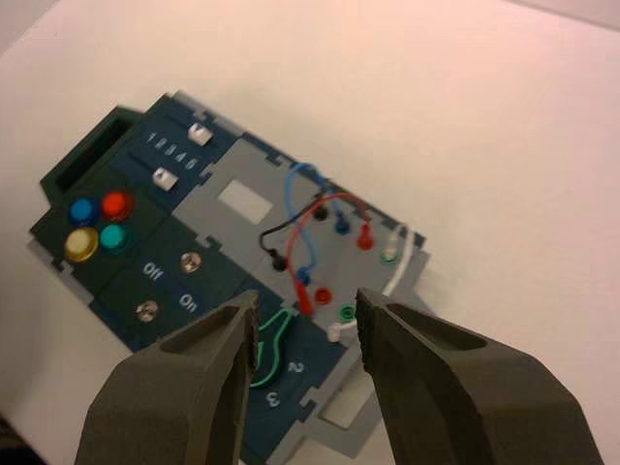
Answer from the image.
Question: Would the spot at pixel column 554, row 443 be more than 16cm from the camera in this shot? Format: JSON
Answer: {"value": false}

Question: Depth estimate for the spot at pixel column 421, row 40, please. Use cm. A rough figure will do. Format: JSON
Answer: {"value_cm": 53}

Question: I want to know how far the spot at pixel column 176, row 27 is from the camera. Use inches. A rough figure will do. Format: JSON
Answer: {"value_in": 23}

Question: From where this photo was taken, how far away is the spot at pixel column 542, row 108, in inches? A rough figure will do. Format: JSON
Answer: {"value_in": 19}

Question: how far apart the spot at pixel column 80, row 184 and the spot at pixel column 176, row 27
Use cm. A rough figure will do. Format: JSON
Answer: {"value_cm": 32}

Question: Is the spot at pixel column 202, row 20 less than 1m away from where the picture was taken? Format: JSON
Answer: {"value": true}

